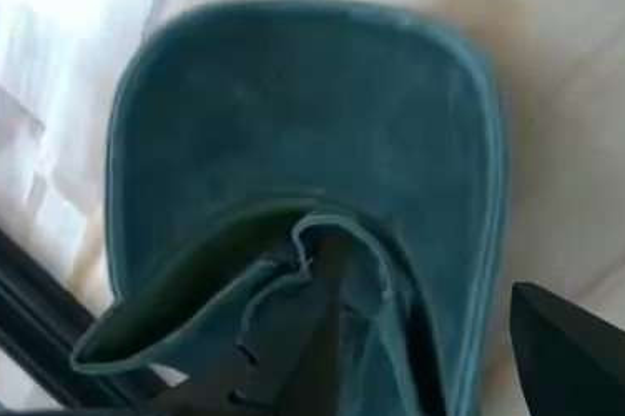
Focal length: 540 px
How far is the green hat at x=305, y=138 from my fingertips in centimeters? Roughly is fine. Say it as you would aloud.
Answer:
twelve centimetres
